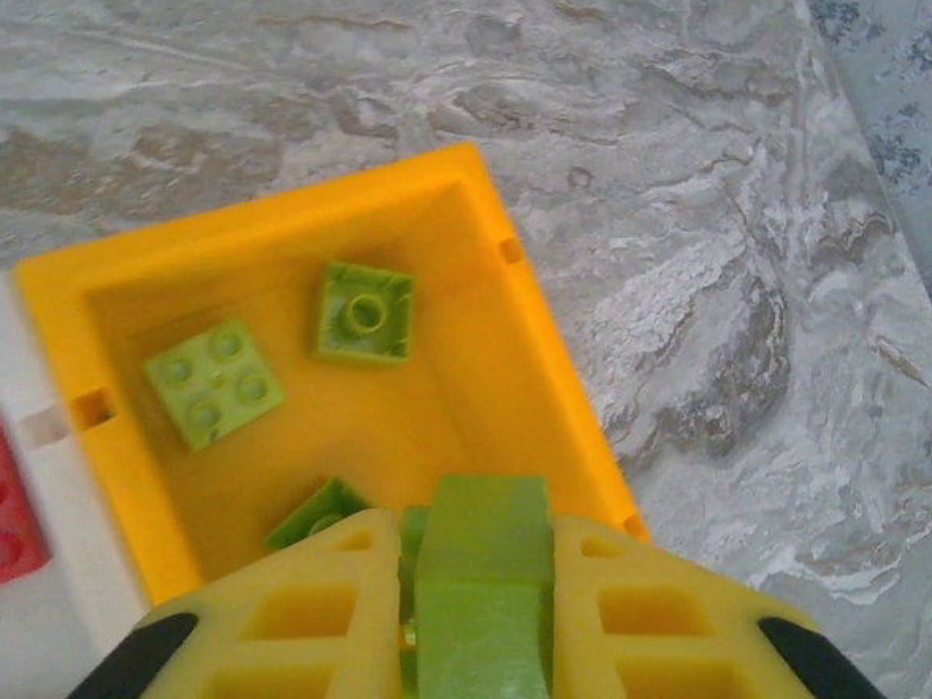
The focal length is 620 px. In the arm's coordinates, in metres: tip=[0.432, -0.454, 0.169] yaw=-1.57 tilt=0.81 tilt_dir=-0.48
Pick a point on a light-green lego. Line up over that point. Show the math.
Light-green lego: pixel (484, 517)
Spot straight below the gripper: (476, 553)
Gap right in the picture ~ -0.002 m
Gap up in the picture ~ 0.006 m
Picture right, in the arm's axes = (cos(yaw), sin(yaw)) = (cos(-1.57), sin(-1.57)) = (0.001, -1.000)
Picture up, in the arm's axes = (-sin(yaw), cos(yaw)) = (1.000, 0.001)
Move = gap right * picture right + gap up * picture up = -0.002 * (0.001, -1.000) + 0.006 * (1.000, 0.001) = (0.006, 0.002) m
New position = tip + move = (0.432, -0.454) + (0.006, 0.002) = (0.438, -0.452) m
Length of the move = sqrt(0.006**2 + 0.002**2) = 0.006 m
Lined up before moving (within 0.02 m)? 0.006 < 0.02, so yes
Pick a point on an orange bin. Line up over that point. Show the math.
Orange bin: pixel (542, 354)
Spot straight below the gripper: (476, 553)
Gap right in the picture ~ 0.051 m
Gap up in the picture ~ 0.046 m
Picture right, in the arm's axes = (cos(yaw), sin(yaw)) = (cos(-1.57), sin(-1.57)) = (0.001, -1.000)
Picture up, in the arm's axes = (-sin(yaw), cos(yaw)) = (1.000, 0.001)
Move = gap right * picture right + gap up * picture up = 0.051 * (0.001, -1.000) + 0.046 * (1.000, 0.001) = (0.046, -0.051) m
New position = tip + move = (0.432, -0.454) + (0.046, -0.051) = (0.478, -0.505) m
Length of the move = sqrt(0.046**2 + (-0.051)**2) = 0.069 m
Lined up before moving (within 0.02 m)? 0.069 >= 0.02, so no
